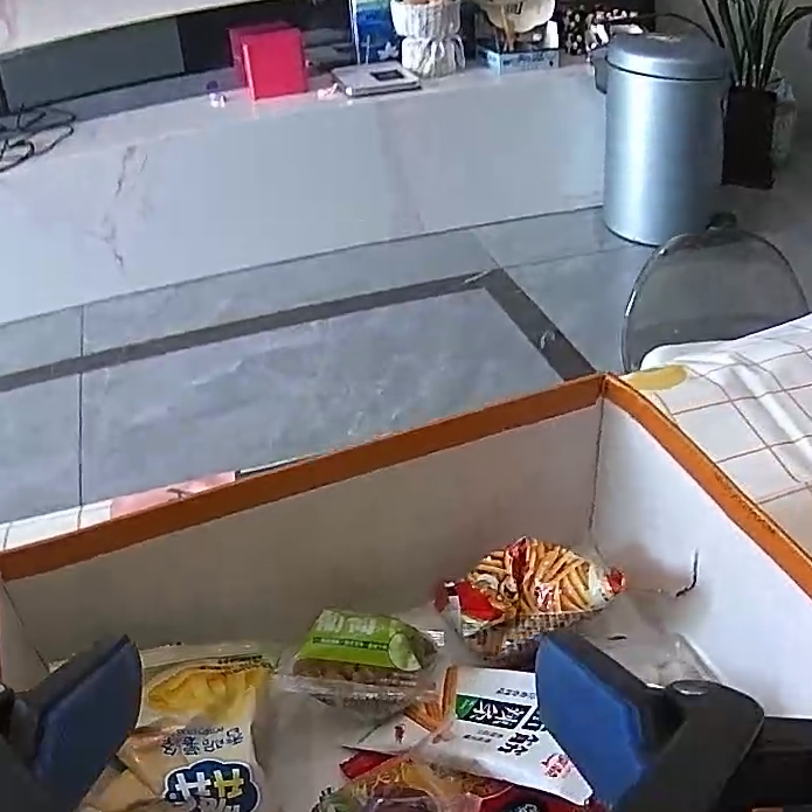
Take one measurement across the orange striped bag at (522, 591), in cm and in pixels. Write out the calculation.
True span ≈ 6.4 cm
Edge pixels: (458, 623), (593, 558)
Apparent span = sqrt((593 - 458)^2 + (623 - 558)^2) = 150 px
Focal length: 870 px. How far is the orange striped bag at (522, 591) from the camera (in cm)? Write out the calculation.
Distance = focal length * true span / apparent span = 870 * 6.4 / 150 = 37.1 cm
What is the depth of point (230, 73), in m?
1.708
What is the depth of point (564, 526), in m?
0.434
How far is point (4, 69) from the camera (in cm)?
155.4
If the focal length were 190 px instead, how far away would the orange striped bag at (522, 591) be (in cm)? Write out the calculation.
Distance = focal length * true span / apparent span = 190 * 6.4 / 150 = 8.1 cm
